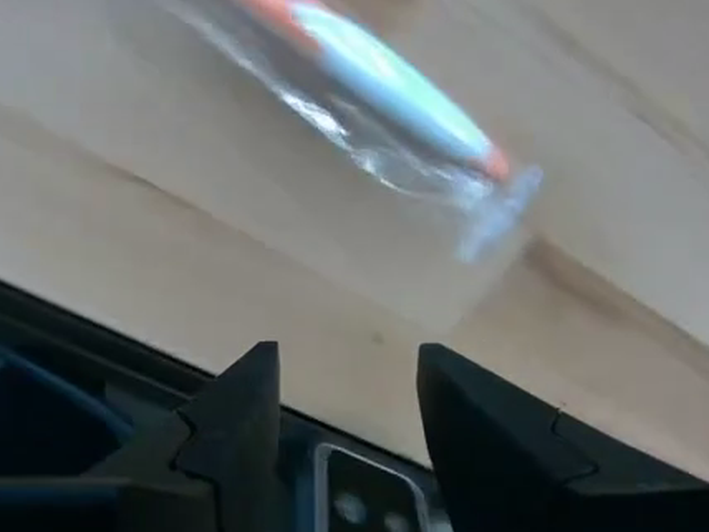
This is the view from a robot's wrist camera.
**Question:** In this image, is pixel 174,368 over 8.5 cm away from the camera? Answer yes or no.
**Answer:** Yes

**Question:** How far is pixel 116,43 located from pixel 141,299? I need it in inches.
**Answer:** 3.0 in

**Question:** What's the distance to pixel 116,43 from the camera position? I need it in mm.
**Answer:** 127 mm

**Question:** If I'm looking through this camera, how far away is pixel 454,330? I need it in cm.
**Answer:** 19.1 cm

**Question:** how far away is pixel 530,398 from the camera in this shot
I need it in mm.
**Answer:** 78 mm

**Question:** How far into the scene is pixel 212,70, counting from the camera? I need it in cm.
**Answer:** 13.5 cm

